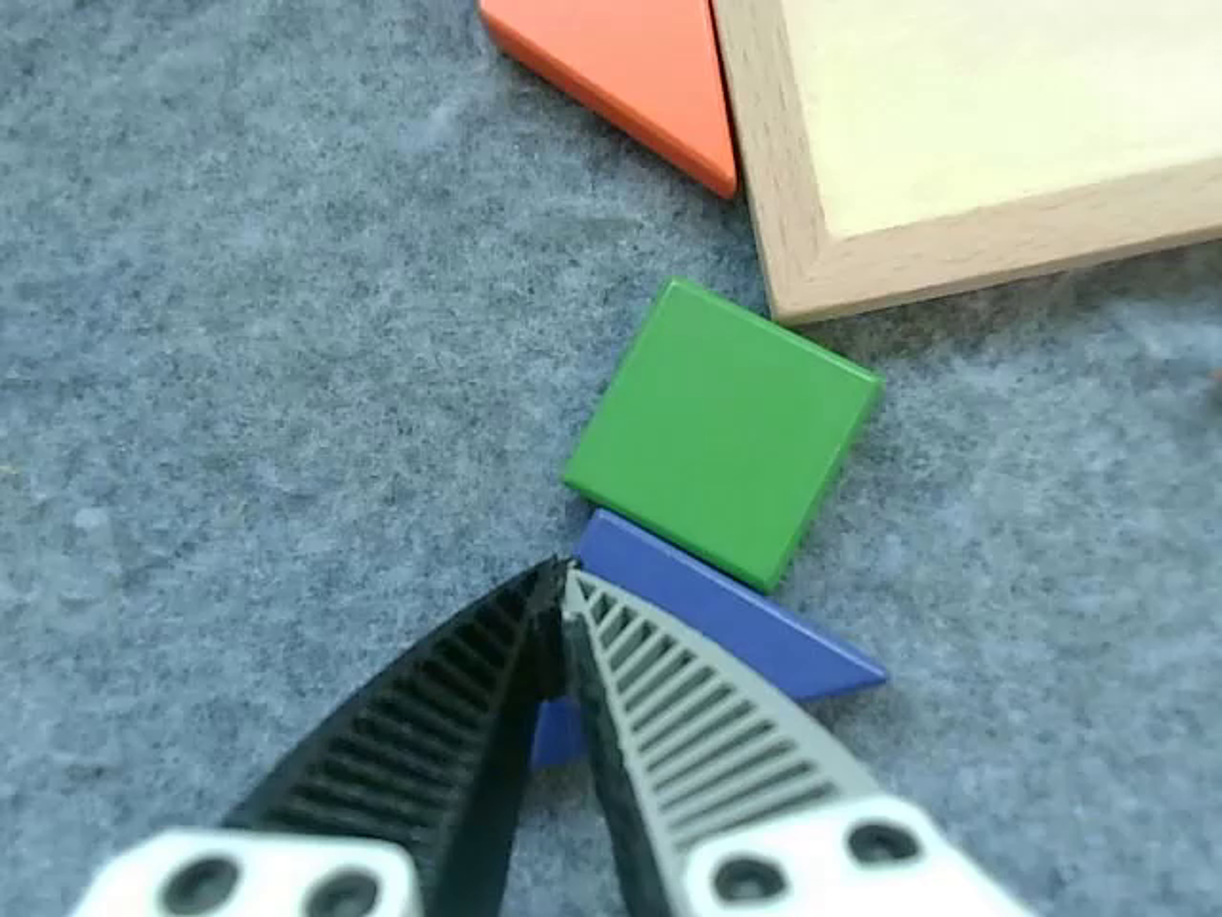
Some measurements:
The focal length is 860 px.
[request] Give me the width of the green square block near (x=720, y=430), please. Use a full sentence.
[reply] The real-world width of the green square block near (x=720, y=430) is close to 34 mm.
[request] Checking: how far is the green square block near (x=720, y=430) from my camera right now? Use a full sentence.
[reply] From the viewpoint of this photo, the green square block near (x=720, y=430) is 125 mm away.
